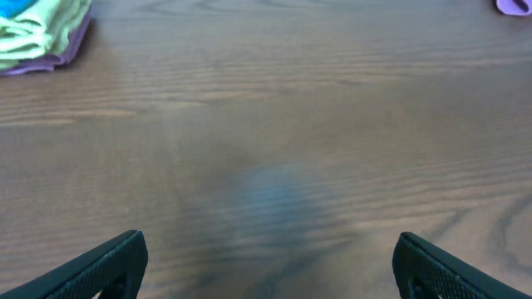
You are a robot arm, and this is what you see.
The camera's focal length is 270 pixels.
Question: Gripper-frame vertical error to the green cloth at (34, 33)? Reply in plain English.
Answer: In the wrist camera image, the vertical offset of the green cloth at (34, 33) from the gripper's pointing line is 6 centimetres up.

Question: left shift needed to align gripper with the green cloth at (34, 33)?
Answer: Yep.

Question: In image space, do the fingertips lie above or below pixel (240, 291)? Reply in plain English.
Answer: In the frame, the fingertips are above pixel (240, 291).

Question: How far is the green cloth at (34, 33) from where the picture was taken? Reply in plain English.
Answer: The distance from the camera to the green cloth at (34, 33) comes out to 28 centimetres.

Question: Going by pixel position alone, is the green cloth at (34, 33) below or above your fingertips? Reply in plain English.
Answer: In the image, the green cloth at (34, 33) is above the fingertips.

